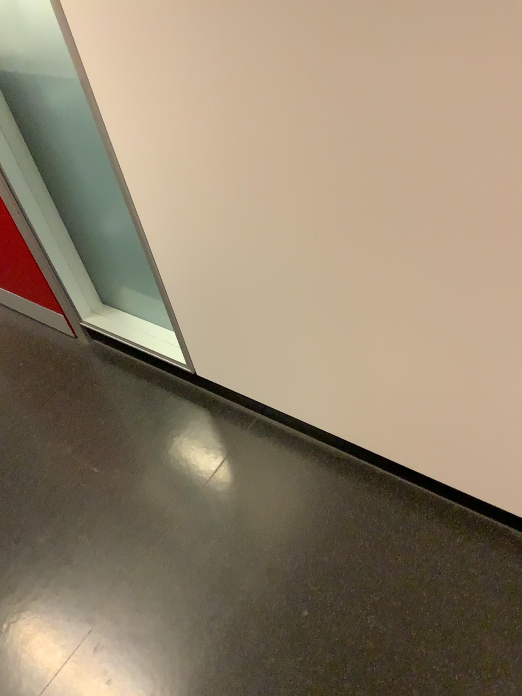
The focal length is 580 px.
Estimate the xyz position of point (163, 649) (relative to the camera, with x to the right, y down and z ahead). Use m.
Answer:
(-0.19, 0.62, 1.15)

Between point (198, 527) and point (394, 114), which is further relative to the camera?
point (198, 527)

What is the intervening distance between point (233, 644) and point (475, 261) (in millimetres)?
861

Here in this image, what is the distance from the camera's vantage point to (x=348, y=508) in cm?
130

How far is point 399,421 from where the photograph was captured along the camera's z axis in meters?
1.15

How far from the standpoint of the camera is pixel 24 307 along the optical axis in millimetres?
1987

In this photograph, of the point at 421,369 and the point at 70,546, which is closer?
the point at 421,369

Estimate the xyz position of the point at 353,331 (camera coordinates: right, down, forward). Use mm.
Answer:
(171, -16, 1050)

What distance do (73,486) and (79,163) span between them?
80 centimetres

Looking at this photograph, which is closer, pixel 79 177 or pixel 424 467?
pixel 424 467

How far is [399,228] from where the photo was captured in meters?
0.83

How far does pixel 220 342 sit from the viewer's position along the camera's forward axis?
1360mm

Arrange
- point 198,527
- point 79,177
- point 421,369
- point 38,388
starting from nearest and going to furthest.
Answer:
point 421,369 < point 198,527 < point 79,177 < point 38,388

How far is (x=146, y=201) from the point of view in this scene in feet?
3.76

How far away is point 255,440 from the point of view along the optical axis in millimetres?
1469

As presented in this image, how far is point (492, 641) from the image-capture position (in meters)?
1.07

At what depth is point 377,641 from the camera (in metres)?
1.10

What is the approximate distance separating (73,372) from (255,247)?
954 millimetres

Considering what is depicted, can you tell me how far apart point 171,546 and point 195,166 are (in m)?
0.83

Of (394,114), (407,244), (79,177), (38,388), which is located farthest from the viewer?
(38,388)

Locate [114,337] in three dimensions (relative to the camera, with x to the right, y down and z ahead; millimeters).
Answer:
(-447, -11, 1770)

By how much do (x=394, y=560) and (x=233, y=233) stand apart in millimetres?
745

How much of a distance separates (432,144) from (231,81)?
0.31 m
